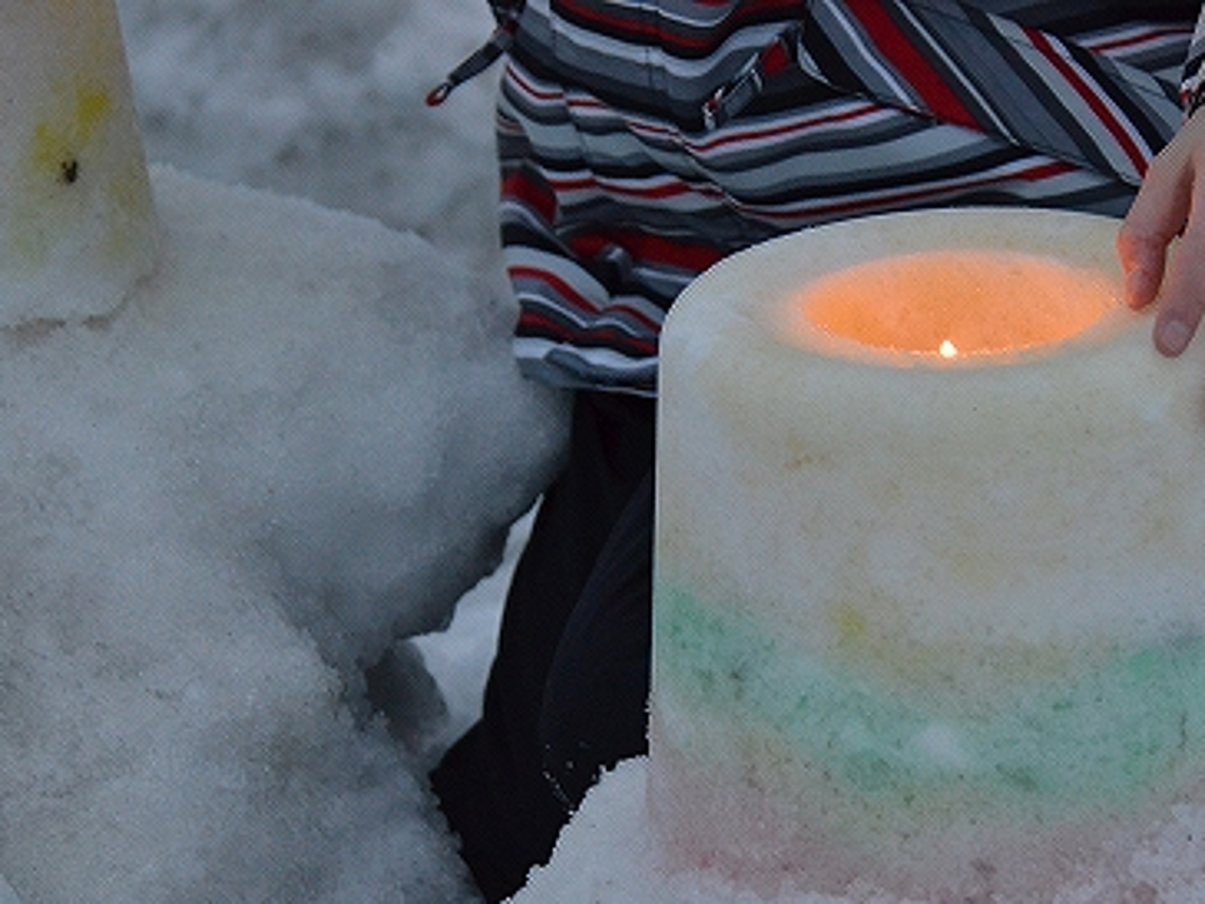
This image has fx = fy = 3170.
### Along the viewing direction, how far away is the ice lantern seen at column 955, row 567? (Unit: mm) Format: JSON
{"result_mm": 1071}

